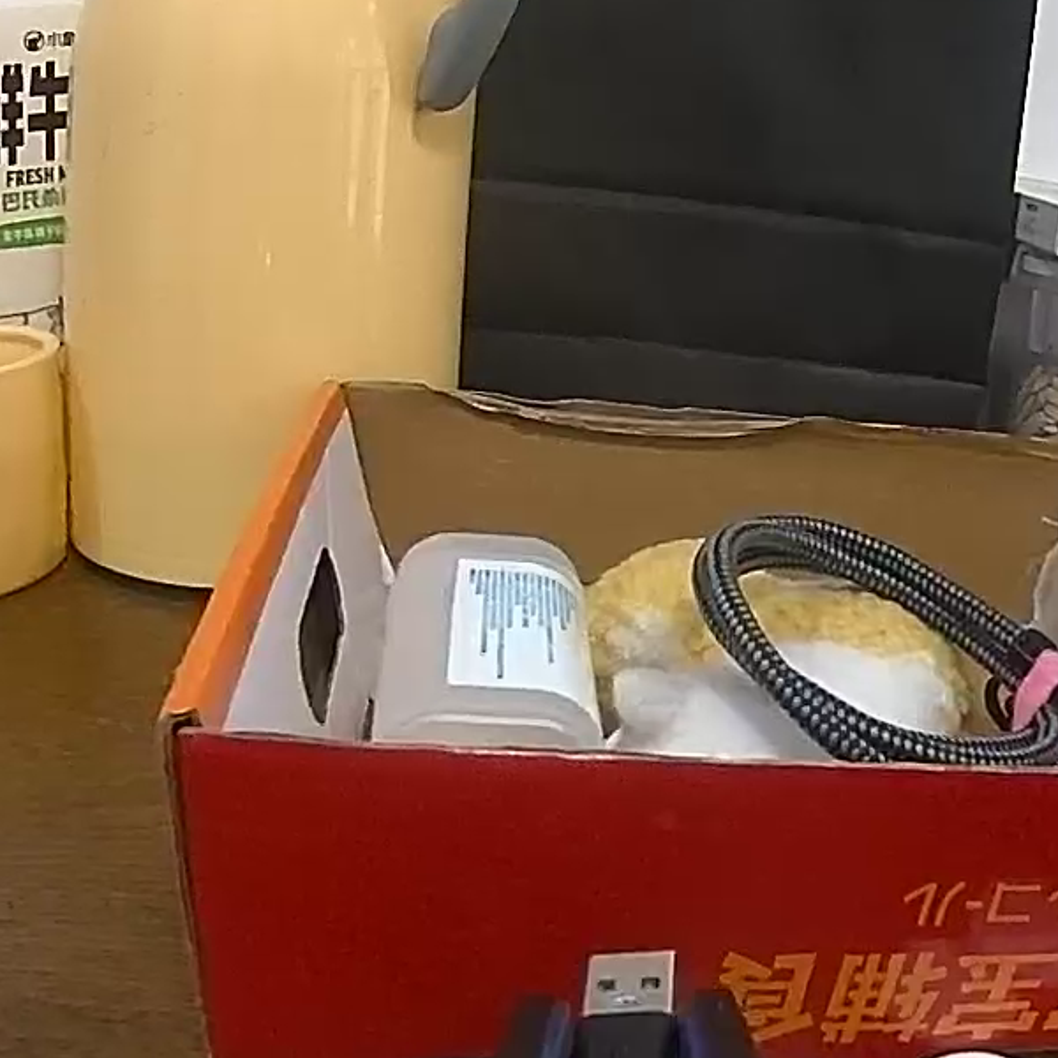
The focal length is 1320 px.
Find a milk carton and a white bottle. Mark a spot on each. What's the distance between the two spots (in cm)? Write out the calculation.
Milk carton: pixel (9, 120), depth ≈ 41.6 cm
White bottle: pixel (487, 660), depth ≈ 23.3 cm
Offset in the image plane ≈ 29.2 cm
Depth offset = 41.6 − 23.3 = 18.3 cm
Total distance = √(offset in the image plane² + depth offset²) = √(29.2² + 18.3²) = 34.5 cm
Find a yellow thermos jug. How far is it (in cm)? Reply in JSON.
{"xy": [267, 140], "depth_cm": 35.5}
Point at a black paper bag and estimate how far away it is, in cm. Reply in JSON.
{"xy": [759, 87], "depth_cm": 49.0}
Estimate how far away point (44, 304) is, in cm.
45.2
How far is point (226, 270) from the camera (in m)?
0.370
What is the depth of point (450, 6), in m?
0.365
